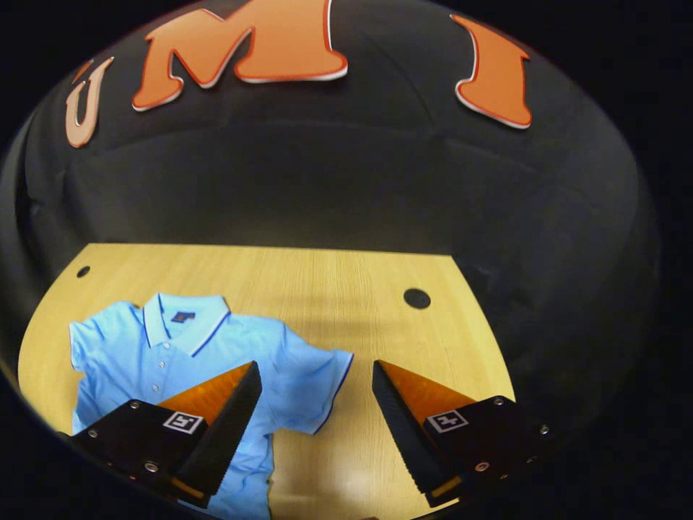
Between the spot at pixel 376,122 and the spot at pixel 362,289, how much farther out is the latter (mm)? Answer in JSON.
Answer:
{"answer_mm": 125}
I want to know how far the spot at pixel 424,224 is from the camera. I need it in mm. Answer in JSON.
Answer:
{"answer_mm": 400}
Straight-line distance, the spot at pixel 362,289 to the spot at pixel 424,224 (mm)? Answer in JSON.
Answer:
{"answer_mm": 173}
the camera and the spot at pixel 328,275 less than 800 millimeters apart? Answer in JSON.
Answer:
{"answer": true}
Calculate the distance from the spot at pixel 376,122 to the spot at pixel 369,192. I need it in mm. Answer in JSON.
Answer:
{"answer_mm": 128}
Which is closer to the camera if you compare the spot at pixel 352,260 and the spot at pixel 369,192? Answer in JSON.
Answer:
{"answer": "spot at pixel 369,192"}
